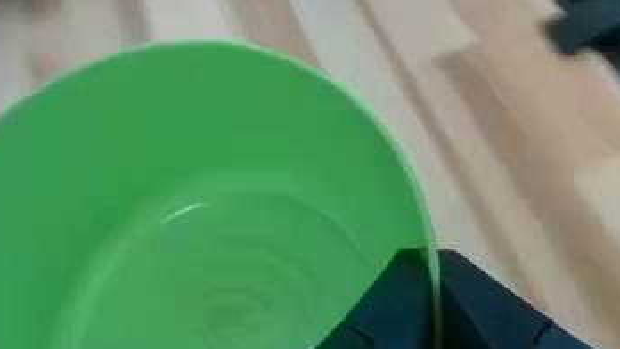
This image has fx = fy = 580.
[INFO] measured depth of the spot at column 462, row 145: 11.5 inches
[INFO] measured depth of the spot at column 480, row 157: 11.2 inches
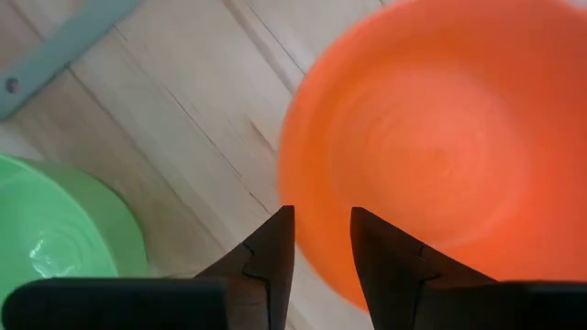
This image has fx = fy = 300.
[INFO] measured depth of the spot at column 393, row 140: 5.9 inches
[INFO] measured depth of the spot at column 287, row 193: 5.7 inches
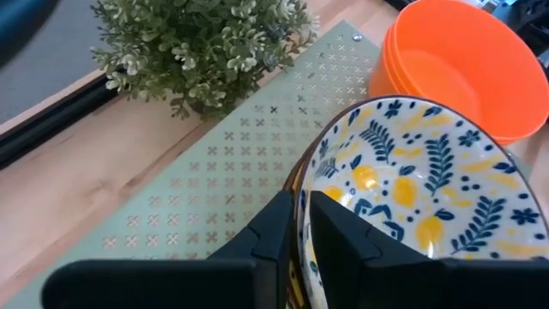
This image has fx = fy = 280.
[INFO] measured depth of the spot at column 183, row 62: 7.9 inches
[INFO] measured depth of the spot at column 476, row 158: 5.5 inches
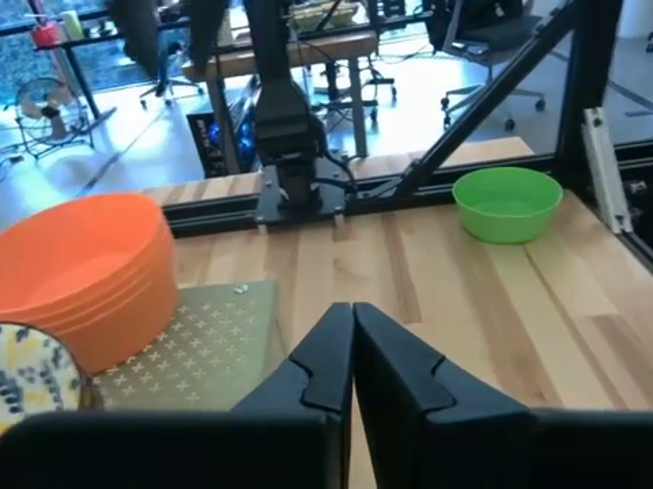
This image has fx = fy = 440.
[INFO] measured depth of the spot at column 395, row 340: 3.3 inches
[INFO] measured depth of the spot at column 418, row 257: 20.5 inches
